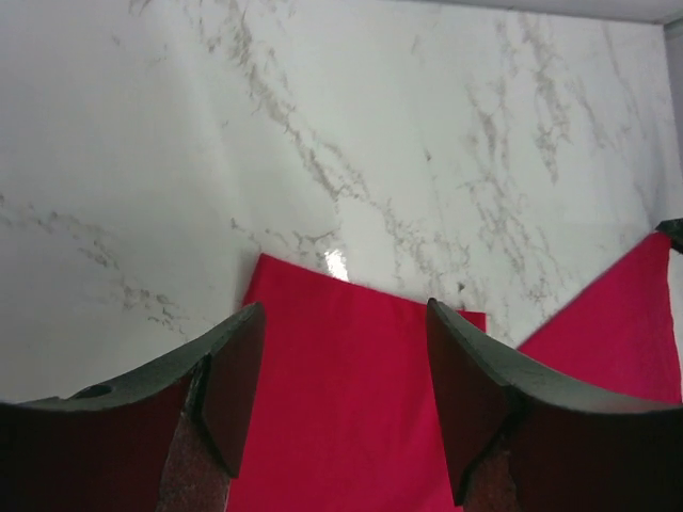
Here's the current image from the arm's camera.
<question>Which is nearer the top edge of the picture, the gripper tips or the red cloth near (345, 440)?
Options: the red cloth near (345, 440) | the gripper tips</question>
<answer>the gripper tips</answer>
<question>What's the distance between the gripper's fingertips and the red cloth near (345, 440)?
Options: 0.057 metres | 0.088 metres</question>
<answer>0.088 metres</answer>
